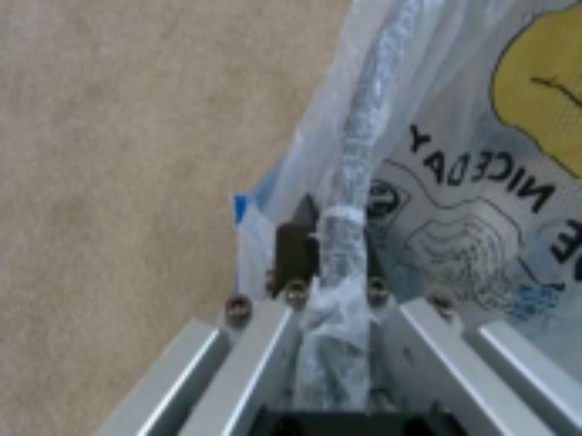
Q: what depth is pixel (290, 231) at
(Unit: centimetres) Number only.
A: 13.3
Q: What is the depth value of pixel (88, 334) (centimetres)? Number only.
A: 33.4
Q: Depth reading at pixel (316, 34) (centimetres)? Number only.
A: 50.5
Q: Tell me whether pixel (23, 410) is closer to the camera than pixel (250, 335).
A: no
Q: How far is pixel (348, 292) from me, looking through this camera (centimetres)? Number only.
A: 10.1
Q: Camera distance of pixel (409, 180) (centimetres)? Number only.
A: 21.7
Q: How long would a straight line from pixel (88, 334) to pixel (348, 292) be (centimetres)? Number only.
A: 35.4
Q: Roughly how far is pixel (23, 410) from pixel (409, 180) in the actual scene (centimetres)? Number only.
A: 42.1
